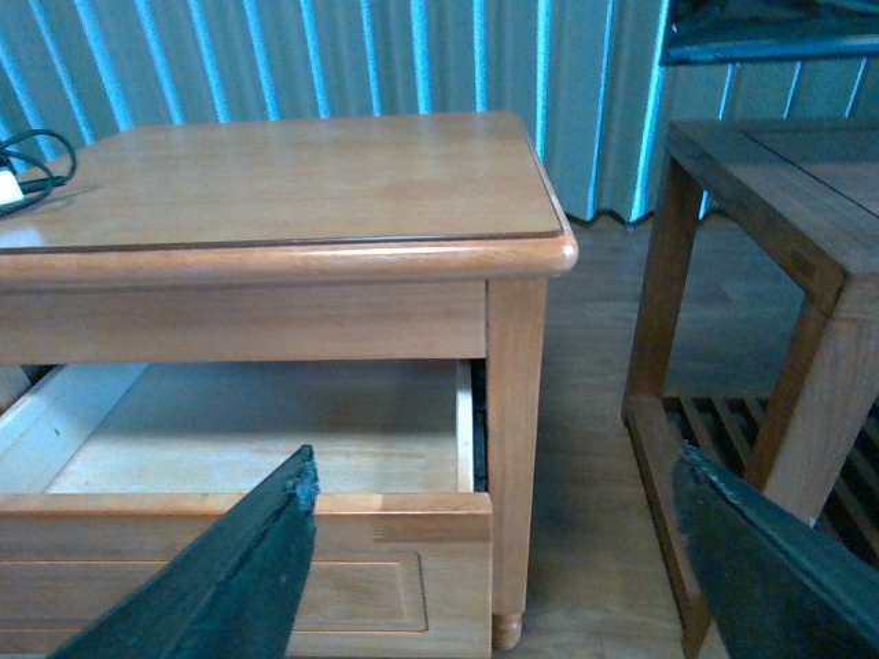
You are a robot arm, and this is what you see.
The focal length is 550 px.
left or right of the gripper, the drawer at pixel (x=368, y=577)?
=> left
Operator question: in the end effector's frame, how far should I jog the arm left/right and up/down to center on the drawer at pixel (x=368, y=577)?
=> Left: 1.9in / down: 7.8in.
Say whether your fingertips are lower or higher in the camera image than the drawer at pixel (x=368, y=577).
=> Higher.
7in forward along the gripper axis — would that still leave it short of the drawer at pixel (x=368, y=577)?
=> No.
